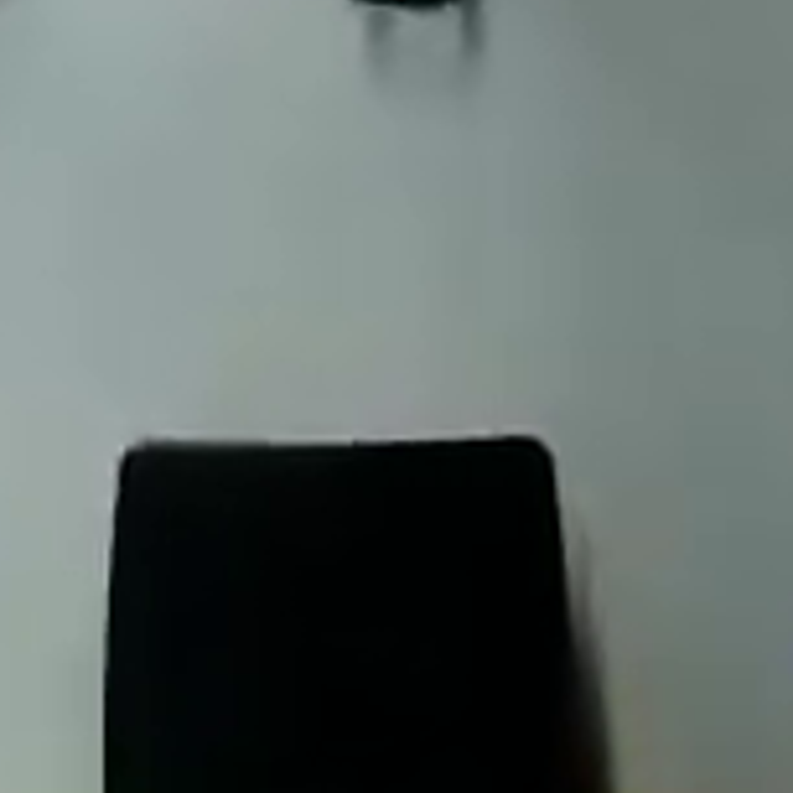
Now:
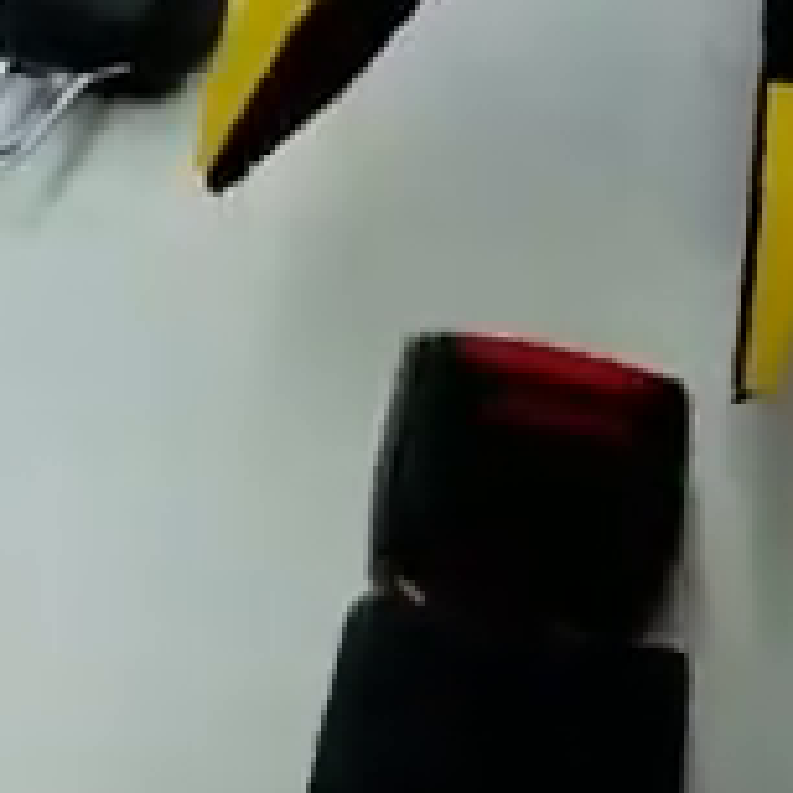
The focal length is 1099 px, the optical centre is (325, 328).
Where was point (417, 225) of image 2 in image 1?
[269, 35]
